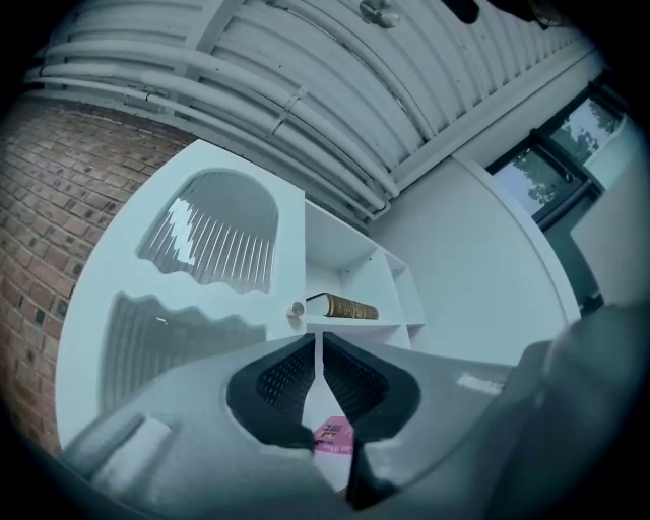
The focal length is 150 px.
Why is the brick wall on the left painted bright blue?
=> The brick wall on the left isn't bright blue; its bricks are brownish-red.
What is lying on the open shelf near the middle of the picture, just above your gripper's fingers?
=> It's a thick, dark book with gold decoration on its spine.
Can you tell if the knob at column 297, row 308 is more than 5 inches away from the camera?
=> Yep.
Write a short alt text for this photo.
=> Gripper facing a white cabinet with open shelves
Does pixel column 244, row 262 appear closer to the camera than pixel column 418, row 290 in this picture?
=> Yep.
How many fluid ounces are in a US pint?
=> 16 fluid ounces
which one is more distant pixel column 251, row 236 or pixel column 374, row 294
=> Pixel column 374, row 294.
